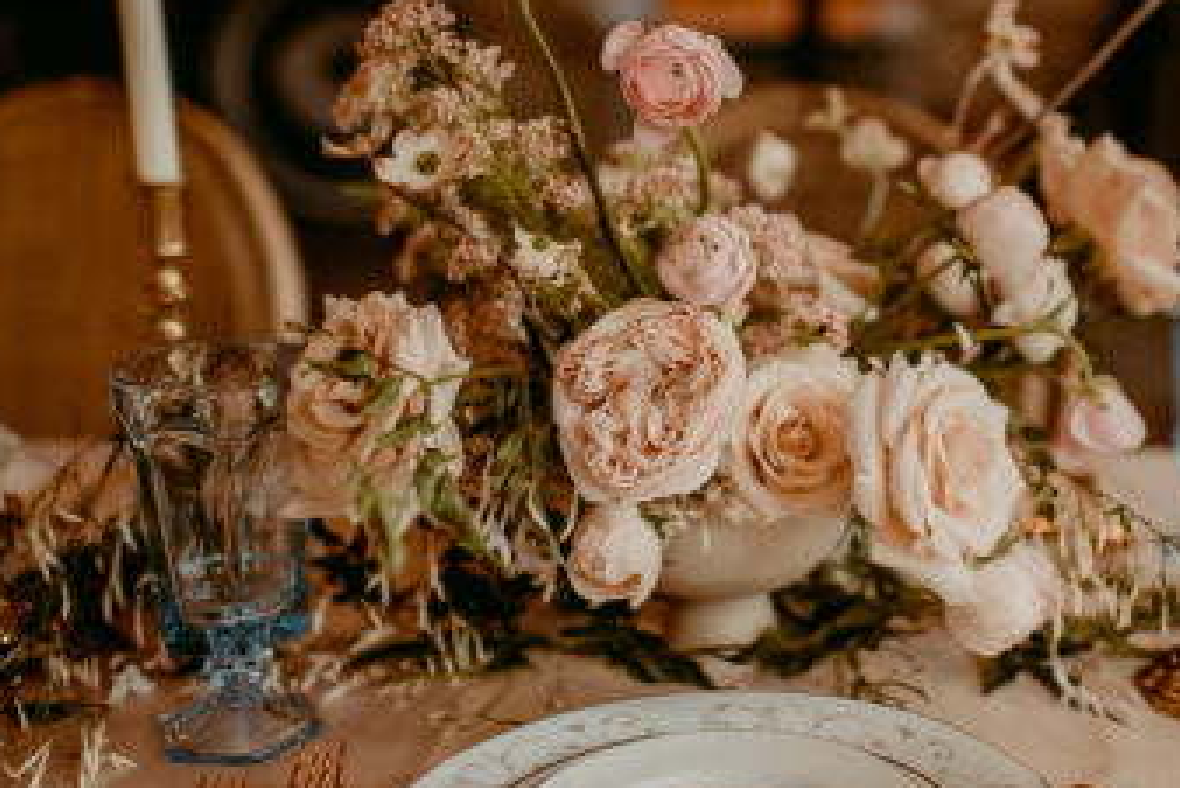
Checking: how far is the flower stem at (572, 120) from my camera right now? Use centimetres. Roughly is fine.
Approx. 87 centimeters.
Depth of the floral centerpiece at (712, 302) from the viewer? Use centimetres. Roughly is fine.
Approx. 85 centimeters.
